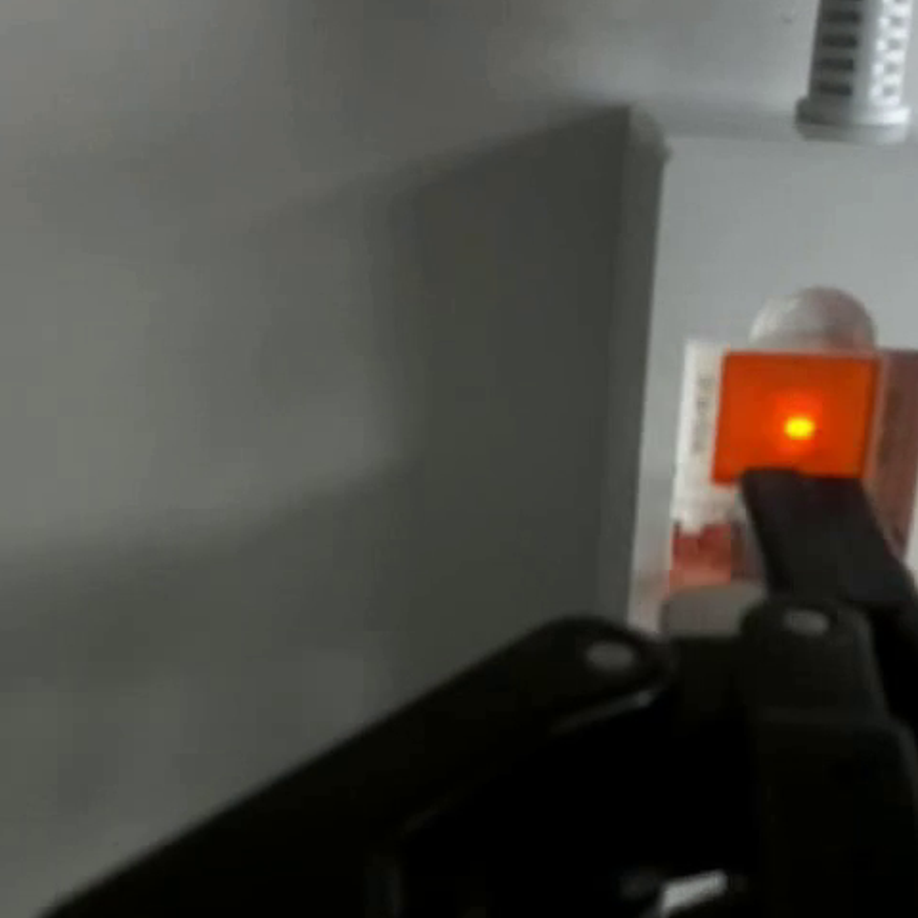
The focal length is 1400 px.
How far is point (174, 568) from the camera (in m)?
0.243
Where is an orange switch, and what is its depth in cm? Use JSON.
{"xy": [798, 398], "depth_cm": 19.0}
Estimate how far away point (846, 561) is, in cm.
14.4
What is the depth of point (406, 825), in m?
0.098
